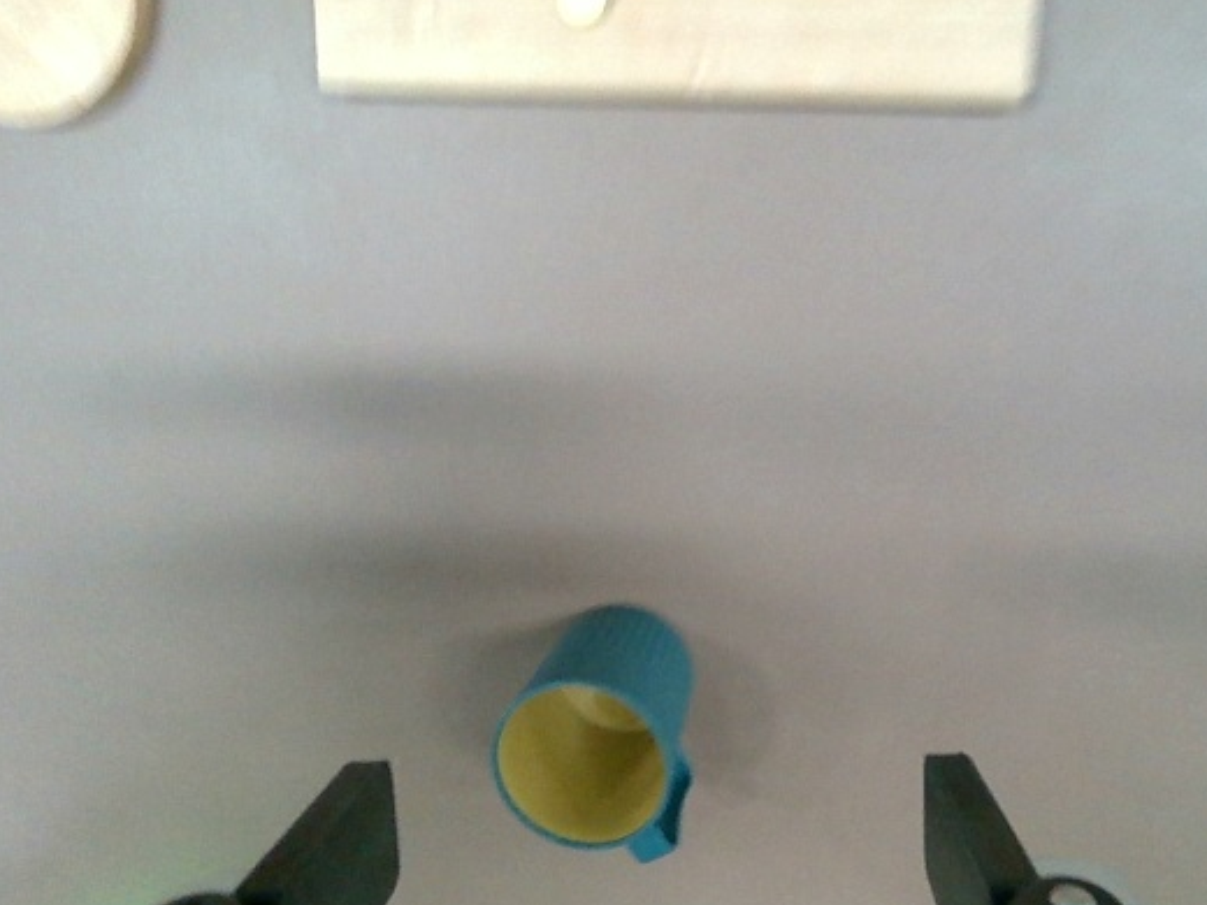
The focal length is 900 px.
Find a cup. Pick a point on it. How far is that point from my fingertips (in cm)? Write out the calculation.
Where the fingertips would meet: at (666, 769), depth ≈ 16.4 cm
Cup: at (593, 773), depth ≈ 43.7 cm
Forward = object depth − fingertip depth = 43.7 − 16.4 = 27.3 cm
Right of the fingertips ≈ -5.4 cm
Down from the fingertips ≈ 10.2 cm
Total distance = √(forward² + right² + down²) = √(27.3² + (-5.4)² + 10.2²) = 29.6 cm
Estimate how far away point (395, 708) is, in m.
0.498
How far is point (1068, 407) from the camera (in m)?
0.431
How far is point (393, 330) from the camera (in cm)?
44.8
